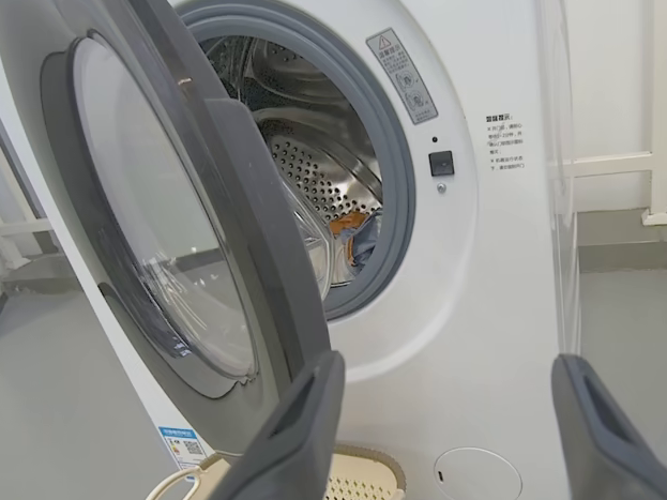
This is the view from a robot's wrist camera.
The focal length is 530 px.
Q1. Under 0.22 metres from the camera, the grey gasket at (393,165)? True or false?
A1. false

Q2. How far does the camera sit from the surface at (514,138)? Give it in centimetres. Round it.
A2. Roughly 41 centimetres from the viewpoint.

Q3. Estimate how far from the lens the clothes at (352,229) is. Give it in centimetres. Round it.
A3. Its depth is about 66 centimetres.

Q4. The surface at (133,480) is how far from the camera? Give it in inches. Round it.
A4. Close to 35 inches.

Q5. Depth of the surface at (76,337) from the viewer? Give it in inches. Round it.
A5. The depth is 61 inches.

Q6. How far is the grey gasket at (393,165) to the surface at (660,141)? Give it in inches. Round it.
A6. ~30 inches

